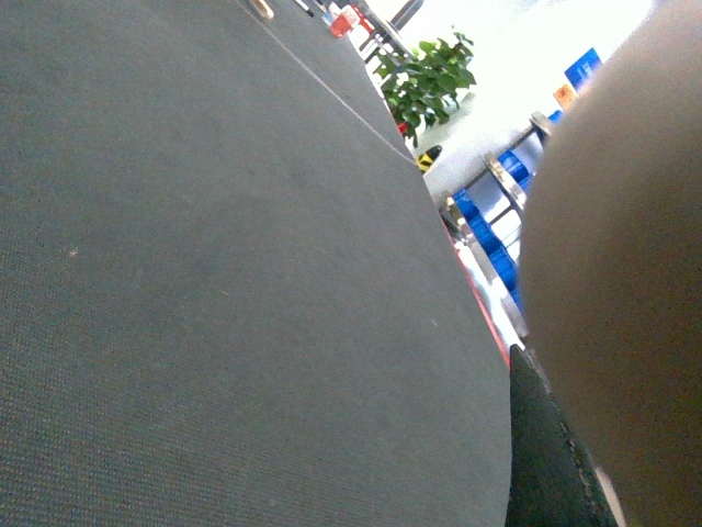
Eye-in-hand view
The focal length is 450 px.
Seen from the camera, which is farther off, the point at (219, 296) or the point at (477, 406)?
The point at (477, 406).
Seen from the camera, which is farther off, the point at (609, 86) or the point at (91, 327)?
The point at (91, 327).
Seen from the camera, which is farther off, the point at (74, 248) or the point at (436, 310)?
The point at (436, 310).
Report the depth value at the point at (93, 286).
26.0 centimeters.
